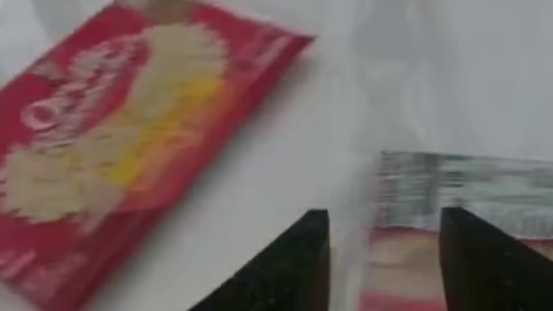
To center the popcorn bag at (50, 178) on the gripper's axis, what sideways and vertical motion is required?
11.6cm left, 3.1cm down
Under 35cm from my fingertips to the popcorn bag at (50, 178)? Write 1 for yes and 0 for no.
1
